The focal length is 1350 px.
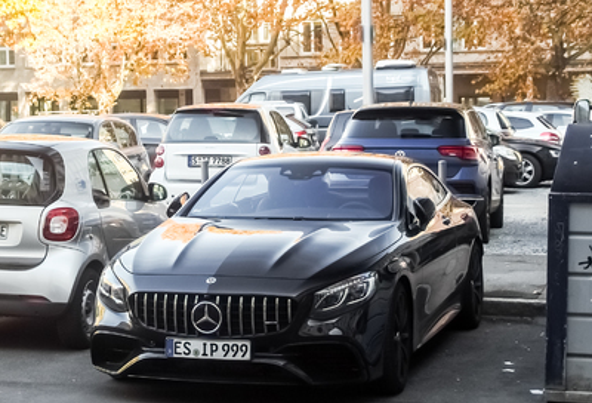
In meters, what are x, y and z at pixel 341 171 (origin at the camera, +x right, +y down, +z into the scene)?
(0.30, -0.20, 9.05)

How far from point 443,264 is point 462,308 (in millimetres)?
1077

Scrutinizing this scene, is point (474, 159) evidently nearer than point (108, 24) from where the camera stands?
Yes

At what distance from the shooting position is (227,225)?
8.48m

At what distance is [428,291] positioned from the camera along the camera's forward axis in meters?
8.68

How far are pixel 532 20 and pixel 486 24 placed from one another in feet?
11.2

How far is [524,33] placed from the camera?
42.1 m

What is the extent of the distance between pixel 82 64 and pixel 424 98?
57.0 ft

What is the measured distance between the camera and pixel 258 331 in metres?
7.38

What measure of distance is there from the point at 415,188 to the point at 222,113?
8.28m

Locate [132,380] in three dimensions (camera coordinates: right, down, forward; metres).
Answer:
(-0.98, 1.07, 8.07)

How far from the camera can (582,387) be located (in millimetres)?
7490

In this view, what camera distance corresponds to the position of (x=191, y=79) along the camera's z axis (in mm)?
67372

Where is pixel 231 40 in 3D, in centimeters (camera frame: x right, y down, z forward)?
(-243, -608, 5108)

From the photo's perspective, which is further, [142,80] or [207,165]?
[142,80]

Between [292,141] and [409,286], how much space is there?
33.6 feet

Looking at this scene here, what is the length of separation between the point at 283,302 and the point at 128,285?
0.94m

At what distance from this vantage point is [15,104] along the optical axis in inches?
2919

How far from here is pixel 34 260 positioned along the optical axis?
9088 mm

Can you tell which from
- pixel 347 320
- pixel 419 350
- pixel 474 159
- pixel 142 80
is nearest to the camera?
pixel 347 320

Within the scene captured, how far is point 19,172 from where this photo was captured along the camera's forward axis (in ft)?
30.7

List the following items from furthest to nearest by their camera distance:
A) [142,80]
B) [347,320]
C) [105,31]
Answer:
[142,80], [105,31], [347,320]
